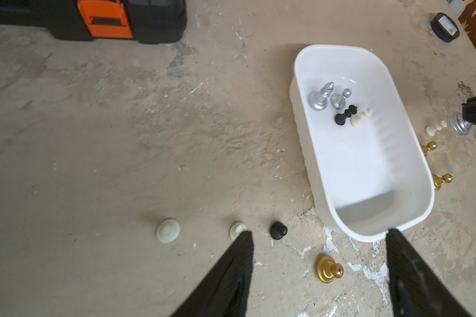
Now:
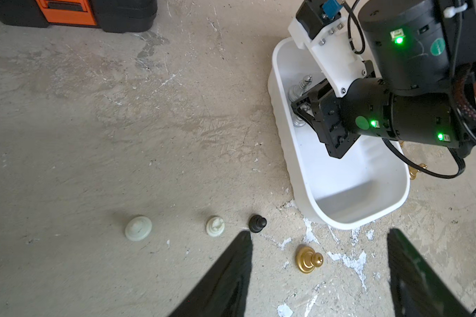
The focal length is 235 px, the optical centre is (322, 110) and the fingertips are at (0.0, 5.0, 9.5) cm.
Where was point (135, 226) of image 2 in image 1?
[165, 228]
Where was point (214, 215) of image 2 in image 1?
[237, 221]
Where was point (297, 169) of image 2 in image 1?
[316, 173]
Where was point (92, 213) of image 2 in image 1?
[127, 215]
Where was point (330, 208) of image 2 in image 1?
[350, 218]
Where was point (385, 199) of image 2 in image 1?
[408, 210]
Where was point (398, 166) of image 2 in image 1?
[421, 175]
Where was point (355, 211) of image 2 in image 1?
[377, 222]
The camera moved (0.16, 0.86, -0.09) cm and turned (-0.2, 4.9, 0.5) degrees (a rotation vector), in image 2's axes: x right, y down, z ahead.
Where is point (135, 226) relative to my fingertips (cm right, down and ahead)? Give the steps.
Match in image 1: (165, 228)
Lens distortion: small
Corrected for the turn = (165, 228) rotated by (0.2, -4.9, -0.5) degrees = (136, 236)
Parallax in y = 236 - 226 = 10 px
Pixels from centre = 236 - 110 = 126 px
Depth = (focal length × move down - pixels from centre × move ahead) / parallax = (235 × 0.86 - 126 × (-0.09)) / 10 = (202.1 - (-11.34)) / 10 = 213.44 / 10 = 21.3 cm
Right of the camera ≈ -17.0 cm
Down from the camera ≈ 9.9 cm
From the fingertips = (right, down, depth) - fingertips = (-17.0, 9.9, 21.3) - (0.0, 5.0, 9.5) = (-17.0, 4.9, 11.8) cm
Would closing now pinch that exact spot? no
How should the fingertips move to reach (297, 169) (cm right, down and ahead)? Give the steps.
Match in image 1: (316, 173)
Lens distortion: small
Corrected for the turn = (316, 173) rotated by (0.2, -4.9, -0.5) degrees = (296, 173)
Parallax in y = 173 - 169 = 4 px, too small to triangulate
Estimated depth ≈ 26.5 cm
Right of the camera ≈ -2.9 cm
Down from the camera ≈ 6.2 cm
From the fingertips = (right, down, depth) - fingertips = (-2.9, 6.2, 26.5) - (0.0, 5.0, 9.5) = (-2.9, 1.2, 17.0) cm
Would closing now pinch that exact spot? no
